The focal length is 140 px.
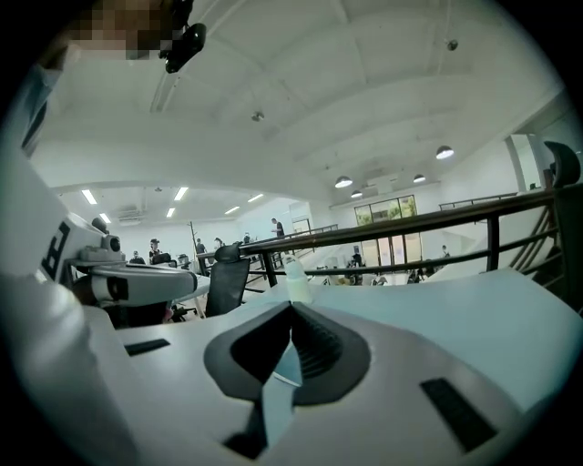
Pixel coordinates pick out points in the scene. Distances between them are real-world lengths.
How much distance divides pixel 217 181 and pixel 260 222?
381.4cm

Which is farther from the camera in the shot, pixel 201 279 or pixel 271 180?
pixel 271 180

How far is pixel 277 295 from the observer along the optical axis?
0.66 metres

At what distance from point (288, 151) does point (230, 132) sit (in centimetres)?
182.8

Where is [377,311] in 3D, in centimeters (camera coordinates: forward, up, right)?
(36.9, -24.6, 27.1)

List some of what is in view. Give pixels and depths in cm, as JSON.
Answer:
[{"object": "bottle", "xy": [298, 280], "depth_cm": 48.8}]

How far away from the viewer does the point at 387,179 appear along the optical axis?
4869 mm

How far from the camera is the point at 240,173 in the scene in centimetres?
272.9

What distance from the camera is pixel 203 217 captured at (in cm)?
538.0

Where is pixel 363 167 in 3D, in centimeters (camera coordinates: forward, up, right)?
(487.2, 276.9, 282.0)

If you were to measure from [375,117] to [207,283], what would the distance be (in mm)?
4771

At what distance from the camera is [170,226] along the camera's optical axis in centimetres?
464.3

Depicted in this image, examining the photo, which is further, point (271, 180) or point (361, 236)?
point (271, 180)

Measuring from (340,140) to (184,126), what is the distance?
3.88 metres

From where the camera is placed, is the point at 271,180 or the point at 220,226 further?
the point at 220,226

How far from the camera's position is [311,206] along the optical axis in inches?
214.50

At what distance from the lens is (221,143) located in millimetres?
2323

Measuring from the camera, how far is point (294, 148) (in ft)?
12.12
